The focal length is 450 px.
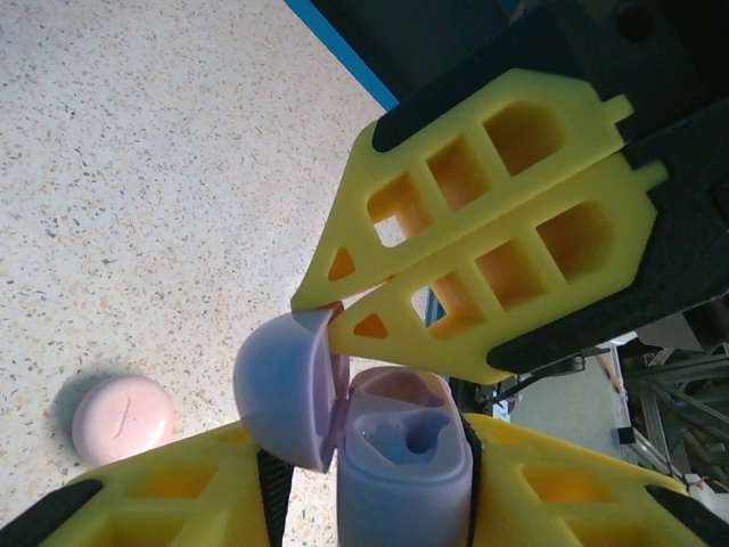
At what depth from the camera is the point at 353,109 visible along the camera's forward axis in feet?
1.735

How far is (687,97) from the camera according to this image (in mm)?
65

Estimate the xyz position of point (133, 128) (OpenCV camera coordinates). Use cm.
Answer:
(-16.3, -10.2, 31.2)

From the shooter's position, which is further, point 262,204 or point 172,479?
point 262,204

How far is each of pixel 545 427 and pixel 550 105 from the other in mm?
625

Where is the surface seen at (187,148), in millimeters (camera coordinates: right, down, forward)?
(-136, -95, 338)

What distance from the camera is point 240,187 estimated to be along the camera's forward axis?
363 mm

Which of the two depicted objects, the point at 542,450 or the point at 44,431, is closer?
the point at 542,450

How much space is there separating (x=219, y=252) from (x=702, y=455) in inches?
145.42

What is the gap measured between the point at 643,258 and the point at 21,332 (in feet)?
0.894

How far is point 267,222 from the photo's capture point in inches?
14.63

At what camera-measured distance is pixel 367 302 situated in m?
0.080

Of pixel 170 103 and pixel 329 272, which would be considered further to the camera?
pixel 170 103

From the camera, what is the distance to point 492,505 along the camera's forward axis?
6.3 cm

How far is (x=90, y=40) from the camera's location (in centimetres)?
31.1

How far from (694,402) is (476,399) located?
3280 millimetres

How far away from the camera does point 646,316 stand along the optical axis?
0.066m
